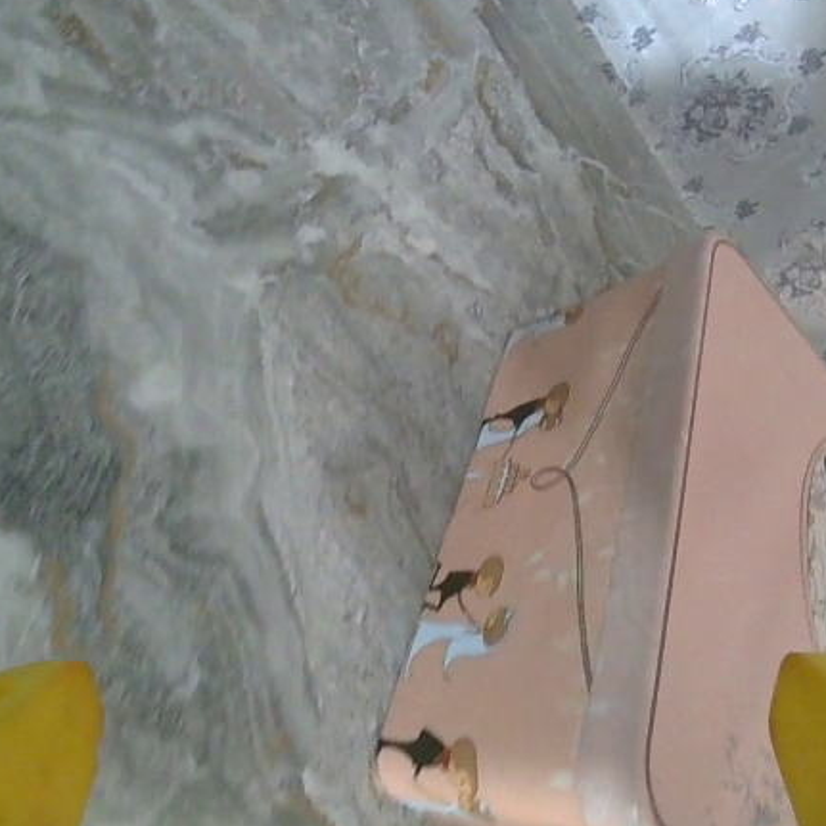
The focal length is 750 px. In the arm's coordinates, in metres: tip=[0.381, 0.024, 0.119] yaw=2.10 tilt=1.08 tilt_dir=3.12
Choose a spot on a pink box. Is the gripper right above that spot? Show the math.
Pink box: at (687, 512)
Where the gripper would land: (93, 702)
Offset right in the picture ≈ 0.097 m
Offset up in the picture ≈ 0.043 m
Picture right, in the arm's axes = (cos(yaw), sin(yaw)) = (cos(2.10), sin(2.10)) = (-0.505, 0.863)
Picture up, in the arm's axes = (-sin(yaw), cos(yaw)) = (-0.863, -0.505)
Move = offset right * picture right + offset up * picture up = 0.097 * (-0.505, 0.863) + 0.043 * (-0.863, -0.505) = (-0.086, 0.062) m
New position = tip + move = (0.381, 0.024) + (-0.086, 0.062) = (0.295, 0.086) m
Length of the move = sqrt((-0.086)^2 + 0.062^2) = 0.106 m
Lined up (within 0.02 m)? 0.106 >= 0.02, so no
